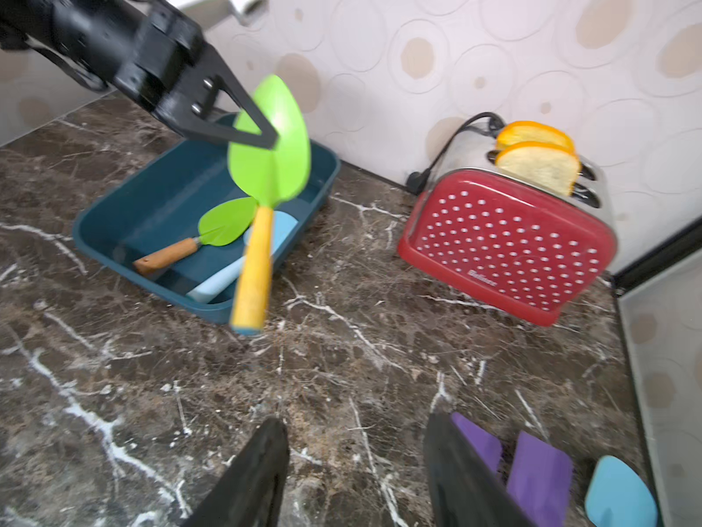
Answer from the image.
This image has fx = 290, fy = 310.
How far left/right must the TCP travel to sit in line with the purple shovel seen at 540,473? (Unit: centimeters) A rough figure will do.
Right: 22 centimeters
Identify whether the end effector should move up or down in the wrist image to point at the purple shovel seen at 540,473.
Down
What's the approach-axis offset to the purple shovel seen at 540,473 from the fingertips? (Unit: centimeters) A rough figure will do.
About 15 centimeters
